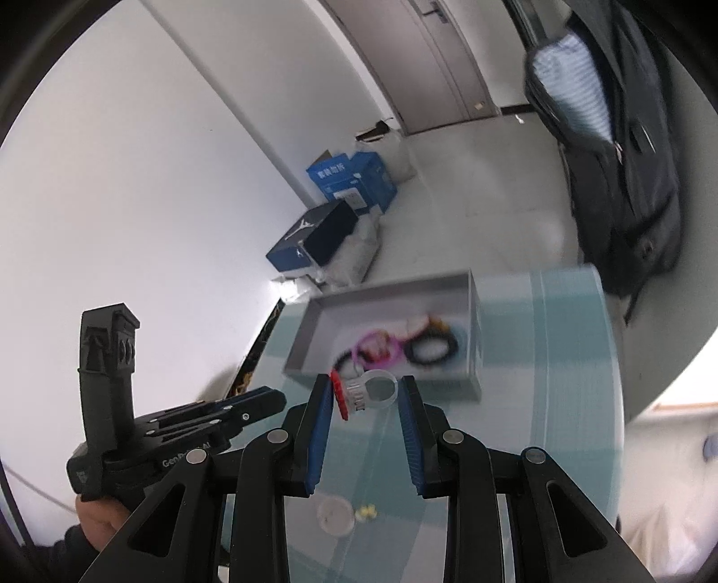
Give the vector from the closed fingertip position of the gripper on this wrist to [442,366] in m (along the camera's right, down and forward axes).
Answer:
(0.067, 0.013, 0.110)

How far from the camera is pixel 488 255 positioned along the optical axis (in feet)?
2.839

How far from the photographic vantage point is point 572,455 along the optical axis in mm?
143

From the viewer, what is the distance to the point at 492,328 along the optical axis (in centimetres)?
24.6

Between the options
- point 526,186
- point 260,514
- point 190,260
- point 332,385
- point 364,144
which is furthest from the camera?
point 364,144

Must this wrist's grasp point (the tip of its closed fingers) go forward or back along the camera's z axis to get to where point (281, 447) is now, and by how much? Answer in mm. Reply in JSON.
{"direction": "back", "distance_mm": 58}

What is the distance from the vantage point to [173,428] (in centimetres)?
12.9

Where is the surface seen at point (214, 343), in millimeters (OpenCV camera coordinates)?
(-592, 125, 953)

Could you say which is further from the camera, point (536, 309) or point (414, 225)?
point (414, 225)

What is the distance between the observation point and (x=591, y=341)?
182 millimetres

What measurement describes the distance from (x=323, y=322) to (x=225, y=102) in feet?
4.108

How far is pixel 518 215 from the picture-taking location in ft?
2.953

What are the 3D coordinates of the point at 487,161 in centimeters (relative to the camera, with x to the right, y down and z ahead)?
(64.9, -81.2, 123.5)

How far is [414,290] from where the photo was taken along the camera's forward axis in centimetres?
26.0

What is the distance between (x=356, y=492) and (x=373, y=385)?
0.156 m

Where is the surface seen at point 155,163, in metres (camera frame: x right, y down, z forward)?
(-0.776, -0.544, 0.678)

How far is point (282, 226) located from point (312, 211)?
0.154 meters

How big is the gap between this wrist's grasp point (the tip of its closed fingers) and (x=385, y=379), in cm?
0.9

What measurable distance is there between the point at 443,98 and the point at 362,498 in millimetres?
2439

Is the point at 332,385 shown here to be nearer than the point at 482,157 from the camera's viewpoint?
Yes

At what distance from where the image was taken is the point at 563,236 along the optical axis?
0.737 metres

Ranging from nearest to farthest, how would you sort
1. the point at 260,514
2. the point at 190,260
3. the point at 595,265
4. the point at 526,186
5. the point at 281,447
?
1. the point at 260,514
2. the point at 281,447
3. the point at 595,265
4. the point at 190,260
5. the point at 526,186

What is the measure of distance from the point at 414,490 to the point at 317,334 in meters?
0.196

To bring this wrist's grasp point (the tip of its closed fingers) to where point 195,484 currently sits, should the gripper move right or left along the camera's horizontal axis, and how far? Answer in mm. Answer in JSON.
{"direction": "left", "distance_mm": 46}

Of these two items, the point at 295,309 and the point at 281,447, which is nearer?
the point at 281,447

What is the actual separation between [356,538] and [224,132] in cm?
133.1

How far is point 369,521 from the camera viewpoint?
7.48 inches
